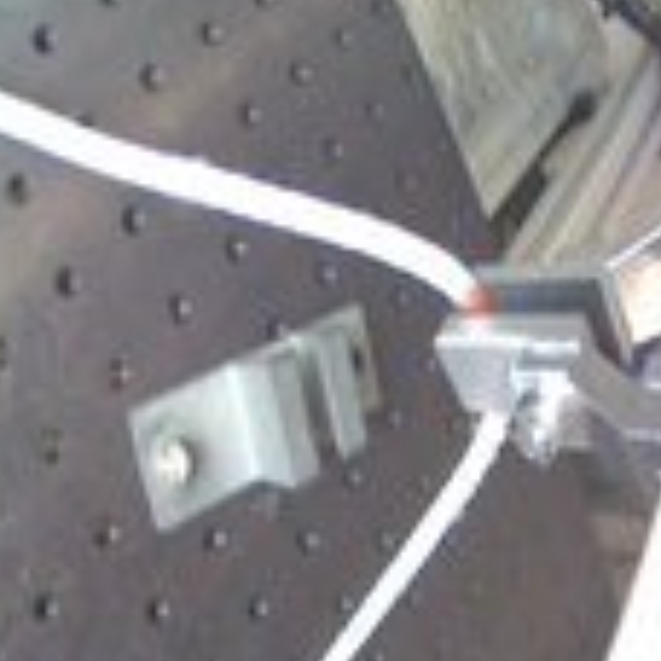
Tell me how far it is between pixel (478,258) and pixel (234,460). Use centimeters. No need to be exact.
Answer: 13
quick check: pixel (478,258) or pixel (356,269) closer to cam?
Answer: pixel (356,269)
Measure pixel (501,466) to pixel (118,547), straight line. Use centimeters. No need to be exact.
Answer: 17
Estimate the distance from the camera to pixel (118,391). Use centimeters. No need to be exact.
Answer: 17
Which lies at a shorter distance from the camera: pixel (501,466) or pixel (118,547)?
Answer: pixel (118,547)
whats closer to the camera pixel (234,460) or pixel (605,200)
Answer: pixel (234,460)
Between pixel (356,269) and pixel (605,200), what's the distance (centimeters)? No need to be exact.
Answer: 22
